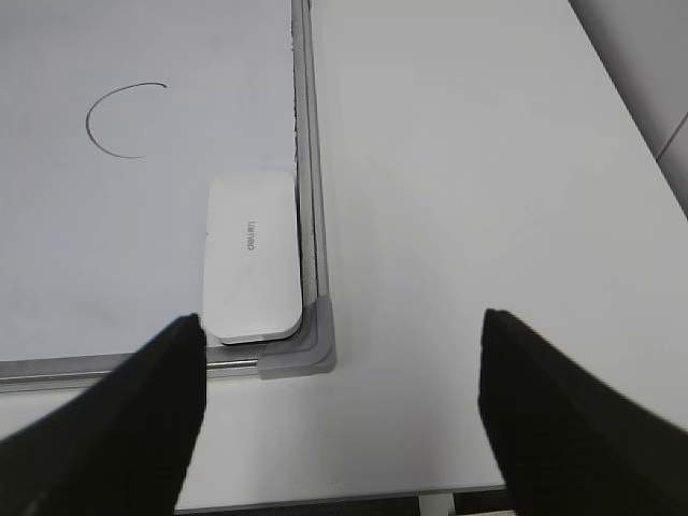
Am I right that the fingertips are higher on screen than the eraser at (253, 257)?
no
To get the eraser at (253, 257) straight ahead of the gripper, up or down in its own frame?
down
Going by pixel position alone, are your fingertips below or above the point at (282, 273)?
below
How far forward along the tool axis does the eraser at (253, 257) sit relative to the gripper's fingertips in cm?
20.4
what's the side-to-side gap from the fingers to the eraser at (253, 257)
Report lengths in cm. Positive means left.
5.3
